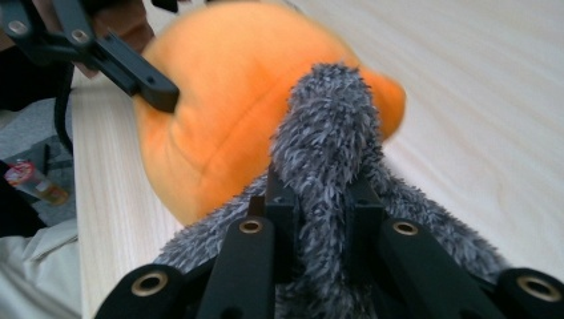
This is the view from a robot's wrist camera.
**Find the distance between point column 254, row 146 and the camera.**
roughly 129 mm

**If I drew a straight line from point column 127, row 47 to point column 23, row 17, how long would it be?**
roughly 45 mm

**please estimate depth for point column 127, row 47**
roughly 127 mm

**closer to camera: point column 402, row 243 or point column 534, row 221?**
point column 402, row 243

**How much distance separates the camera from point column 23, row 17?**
roughly 125 mm

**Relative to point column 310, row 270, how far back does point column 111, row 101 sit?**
roughly 205 mm

